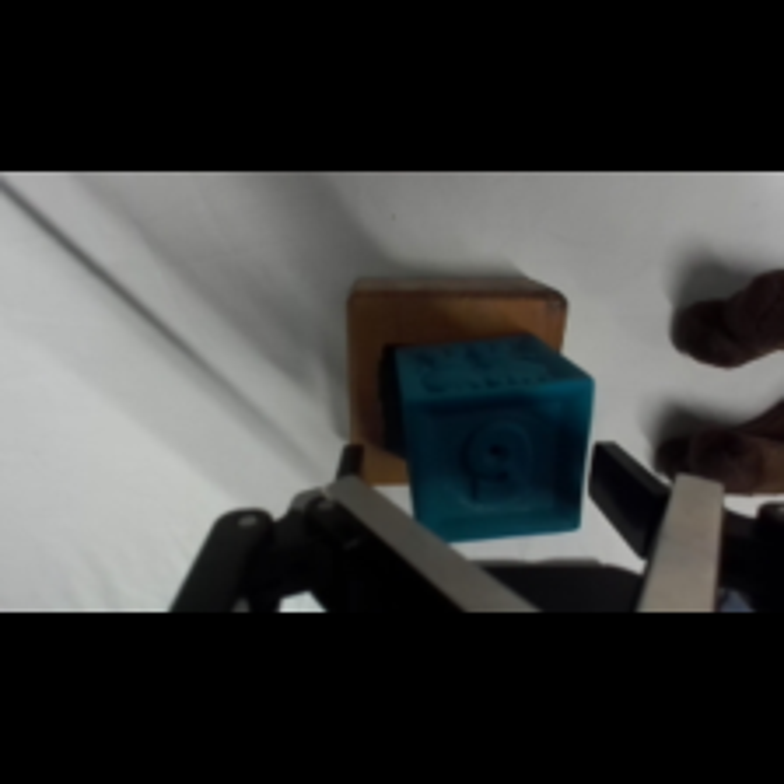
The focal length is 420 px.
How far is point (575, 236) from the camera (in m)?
0.192
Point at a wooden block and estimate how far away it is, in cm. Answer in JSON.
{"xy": [383, 313], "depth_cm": 16.5}
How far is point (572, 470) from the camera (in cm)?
14.3
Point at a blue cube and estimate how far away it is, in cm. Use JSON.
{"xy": [495, 432], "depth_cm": 13.3}
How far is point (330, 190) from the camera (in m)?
0.182
